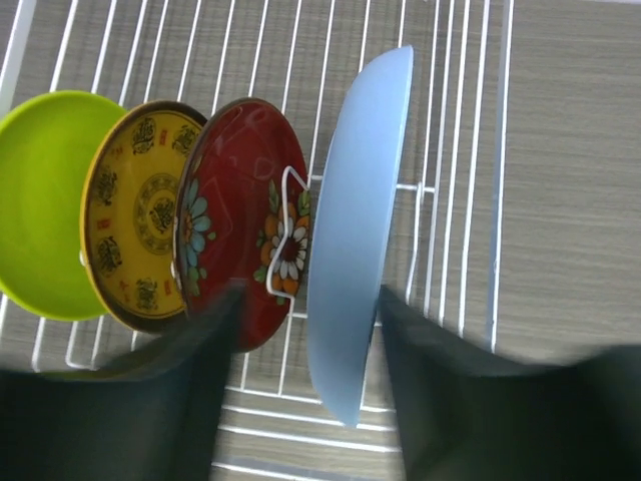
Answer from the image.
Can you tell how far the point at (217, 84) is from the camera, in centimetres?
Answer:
35.3
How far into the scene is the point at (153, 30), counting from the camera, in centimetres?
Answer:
36.4
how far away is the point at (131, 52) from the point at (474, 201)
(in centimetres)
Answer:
33.8
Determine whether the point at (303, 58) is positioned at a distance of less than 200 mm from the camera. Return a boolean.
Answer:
false
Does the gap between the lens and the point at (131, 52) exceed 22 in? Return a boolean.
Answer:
false
